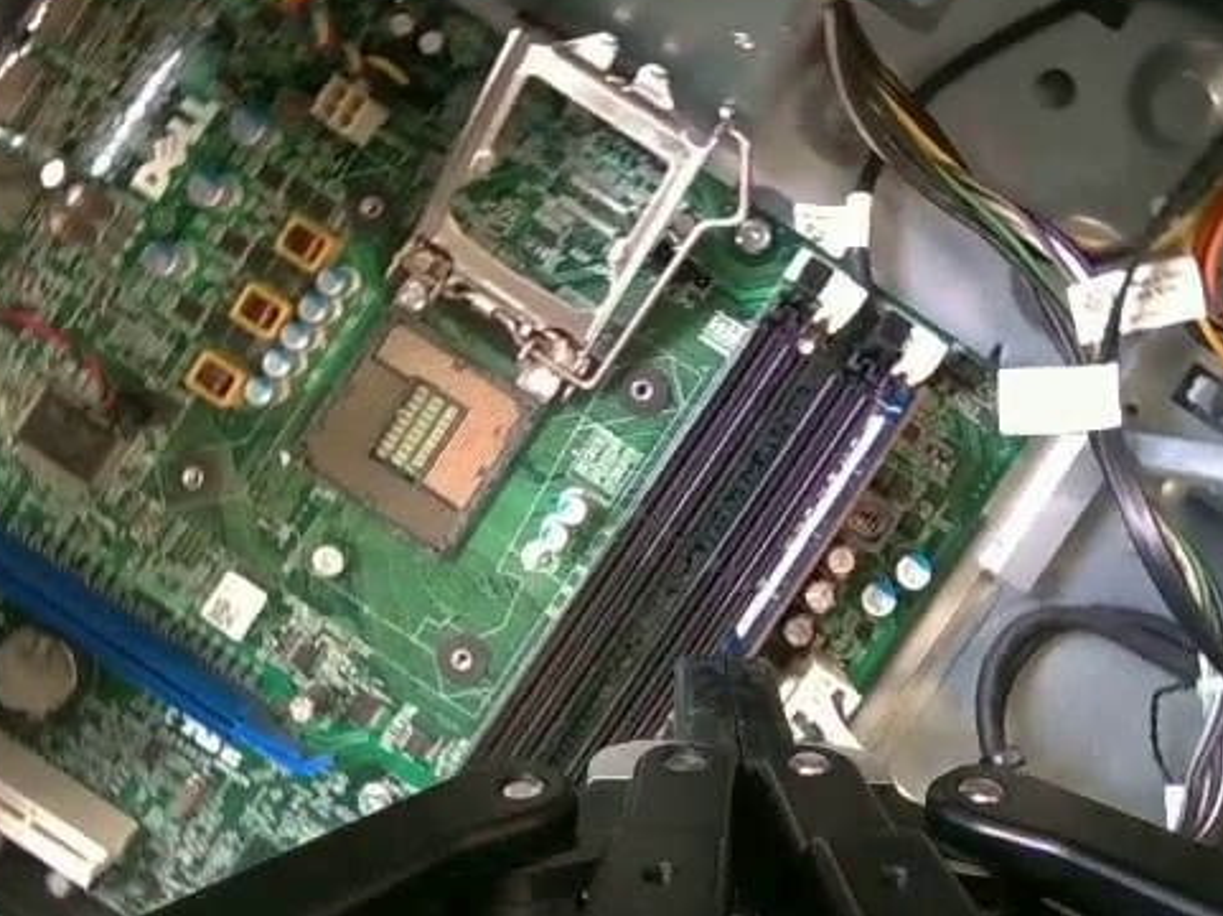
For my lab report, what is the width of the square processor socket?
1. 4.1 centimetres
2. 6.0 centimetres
1
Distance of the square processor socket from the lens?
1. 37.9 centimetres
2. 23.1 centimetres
2
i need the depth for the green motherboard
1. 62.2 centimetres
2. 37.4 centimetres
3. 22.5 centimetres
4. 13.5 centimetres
3
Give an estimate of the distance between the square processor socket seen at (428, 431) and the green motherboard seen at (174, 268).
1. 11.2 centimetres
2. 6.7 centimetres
2
